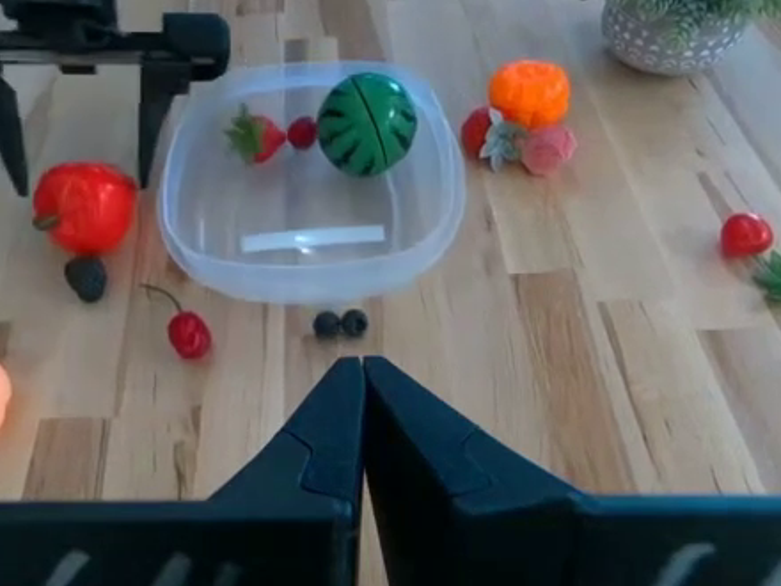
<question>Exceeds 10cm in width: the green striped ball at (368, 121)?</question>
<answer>No.</answer>
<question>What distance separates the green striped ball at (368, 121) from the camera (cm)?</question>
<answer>33.6</answer>
